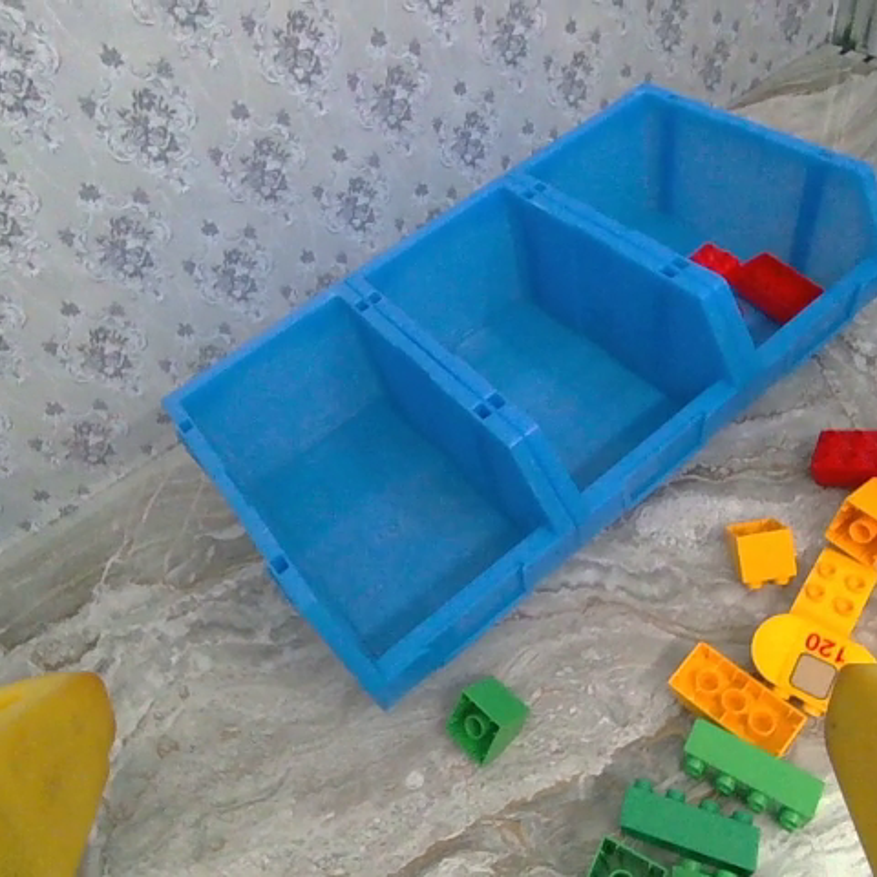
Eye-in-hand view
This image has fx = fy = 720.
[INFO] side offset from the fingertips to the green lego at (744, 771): 0.140 meters right
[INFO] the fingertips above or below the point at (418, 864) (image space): Above
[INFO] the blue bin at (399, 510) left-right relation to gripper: Left
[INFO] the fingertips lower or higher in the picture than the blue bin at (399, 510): Lower
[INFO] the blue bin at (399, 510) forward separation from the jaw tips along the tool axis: 0.378 meters
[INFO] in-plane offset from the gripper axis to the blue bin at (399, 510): 0.046 meters left and 0.199 meters down
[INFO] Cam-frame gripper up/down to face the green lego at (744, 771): Down
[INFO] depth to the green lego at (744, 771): 0.353 meters
